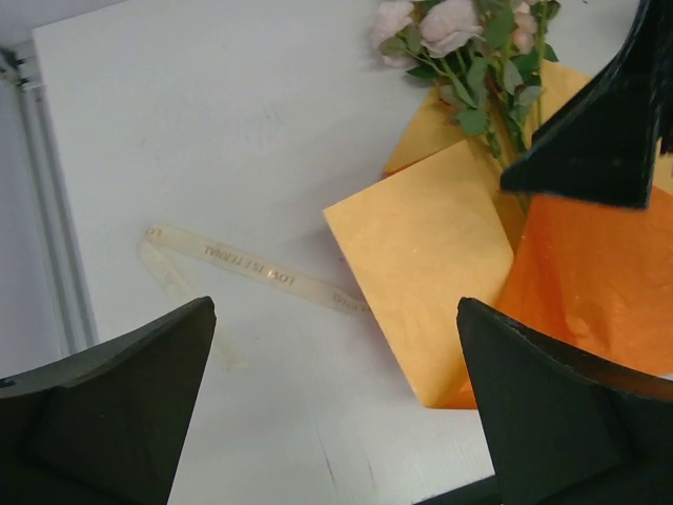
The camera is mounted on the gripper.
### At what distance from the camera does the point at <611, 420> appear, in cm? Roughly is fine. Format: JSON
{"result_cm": 7}

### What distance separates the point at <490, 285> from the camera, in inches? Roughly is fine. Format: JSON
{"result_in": 15}

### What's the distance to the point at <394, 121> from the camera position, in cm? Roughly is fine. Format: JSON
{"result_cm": 50}

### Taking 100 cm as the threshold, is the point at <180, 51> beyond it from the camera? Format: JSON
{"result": false}

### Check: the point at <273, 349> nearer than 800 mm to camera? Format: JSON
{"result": true}

